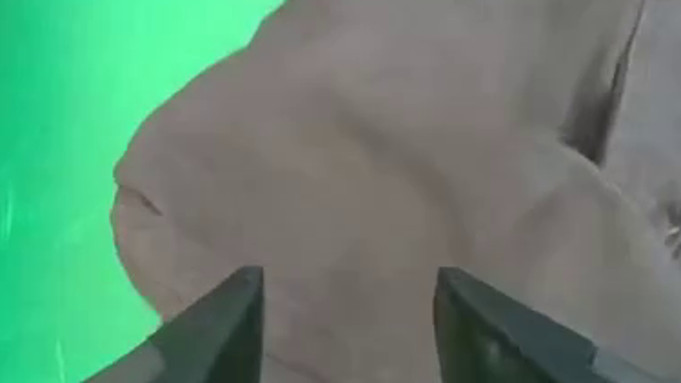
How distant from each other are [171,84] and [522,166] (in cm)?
13.7

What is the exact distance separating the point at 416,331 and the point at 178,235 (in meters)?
0.08

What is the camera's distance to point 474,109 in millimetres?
196

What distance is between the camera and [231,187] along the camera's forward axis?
0.613ft

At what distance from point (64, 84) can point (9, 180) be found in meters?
0.05

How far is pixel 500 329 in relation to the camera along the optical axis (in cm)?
8.0

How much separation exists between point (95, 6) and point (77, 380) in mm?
157

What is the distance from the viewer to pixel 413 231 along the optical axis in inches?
7.51

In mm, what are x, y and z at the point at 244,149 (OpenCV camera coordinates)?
(-31, -13, 188)

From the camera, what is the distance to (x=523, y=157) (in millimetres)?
194

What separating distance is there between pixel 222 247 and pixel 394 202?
5.7 cm

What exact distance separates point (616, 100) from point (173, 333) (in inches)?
7.05

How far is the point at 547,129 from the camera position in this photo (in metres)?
0.20

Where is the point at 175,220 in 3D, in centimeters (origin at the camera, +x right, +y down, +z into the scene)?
(-5.3, 0.9, 18.4)

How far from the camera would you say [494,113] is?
19.7cm

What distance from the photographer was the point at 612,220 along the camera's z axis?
0.19m

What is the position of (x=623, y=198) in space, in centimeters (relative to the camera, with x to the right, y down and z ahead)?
(8.7, 0.2, 19.1)

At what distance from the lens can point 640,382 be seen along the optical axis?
0.07 m
